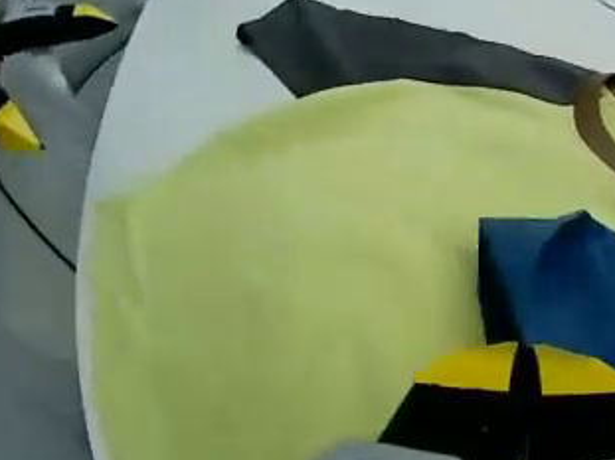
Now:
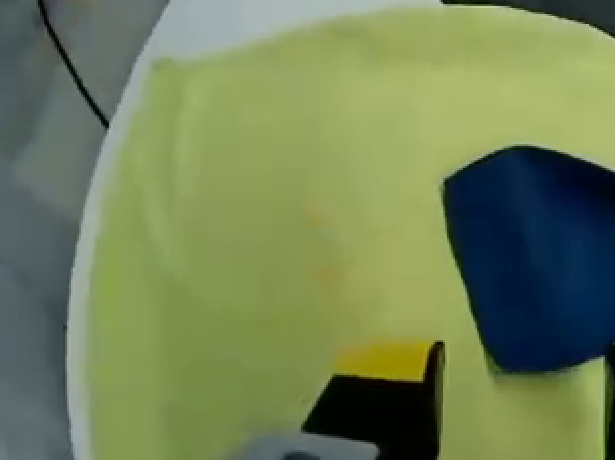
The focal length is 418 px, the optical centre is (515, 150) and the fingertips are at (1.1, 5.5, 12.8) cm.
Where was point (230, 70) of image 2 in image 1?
[154, 195]
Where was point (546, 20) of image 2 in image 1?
[369, 86]
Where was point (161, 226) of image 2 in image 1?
[137, 322]
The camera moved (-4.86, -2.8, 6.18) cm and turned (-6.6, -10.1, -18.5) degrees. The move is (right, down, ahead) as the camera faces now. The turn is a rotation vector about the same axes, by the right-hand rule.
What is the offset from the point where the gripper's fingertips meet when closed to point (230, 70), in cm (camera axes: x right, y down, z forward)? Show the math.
Same point in image 1: (154, 195)
Lens distortion: too large to triangulate
Depth by eye ≈ 21.1 cm
Right of the camera ≈ -17.6 cm
Down from the camera ≈ -5.0 cm
Offset = (right, down, depth) - fingertips = (-17.6, -5.0, 21.1) - (1.1, 5.5, 12.8) = (-18.7, -10.5, 8.3) cm
Between the fingers? no
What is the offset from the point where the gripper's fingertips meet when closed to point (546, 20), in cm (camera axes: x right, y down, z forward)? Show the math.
Same point in image 1: (369, 86)
Lens distortion: too large to triangulate
Depth by eye ≈ 23.8 cm
Right of the camera ≈ 1.8 cm
Down from the camera ≈ -7.7 cm
Offset = (right, down, depth) - fingertips = (1.8, -7.7, 23.8) - (1.1, 5.5, 12.8) = (0.7, -13.2, 11.0) cm
Between the fingers? no
